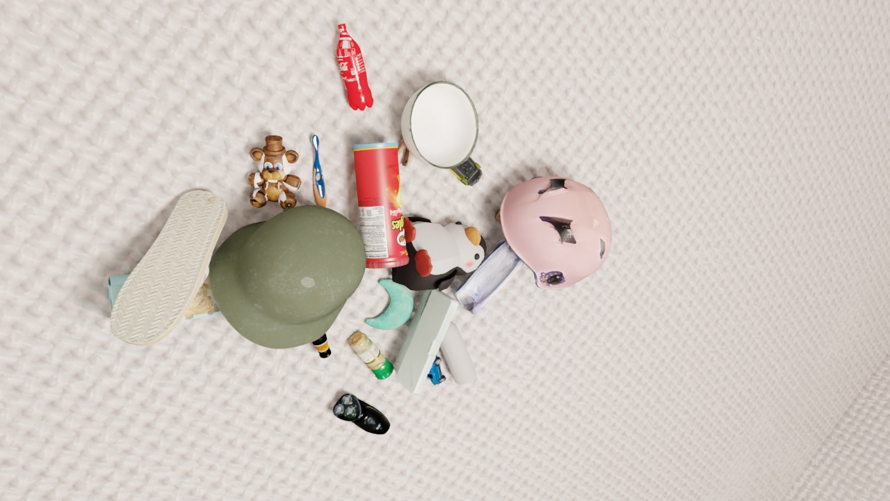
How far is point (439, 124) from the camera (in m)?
1.111
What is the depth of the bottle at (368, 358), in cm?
126.2
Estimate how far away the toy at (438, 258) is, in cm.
123.1
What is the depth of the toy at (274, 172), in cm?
104.8
